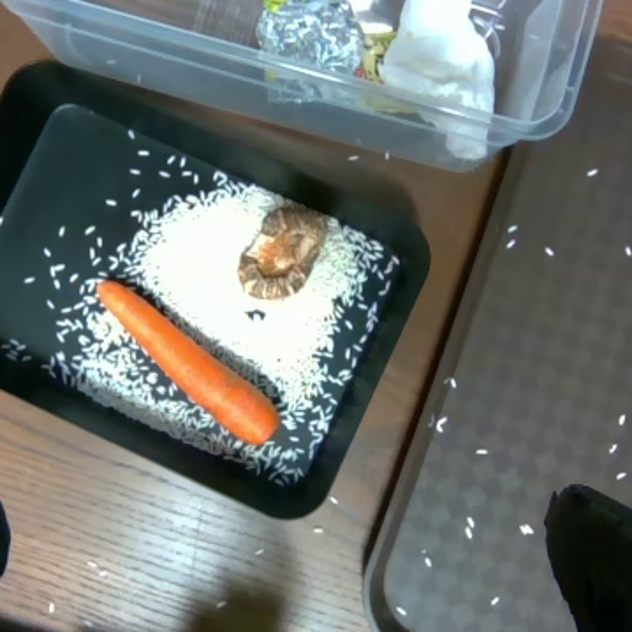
gripper to the black tray at (50, 87): go left or go right?
left
gripper to the carrot: go left or go right?
left
As viewed from the wrist camera, by how much is the black tray at (50, 87) above or below the gripper's line?
up: 0.044 m
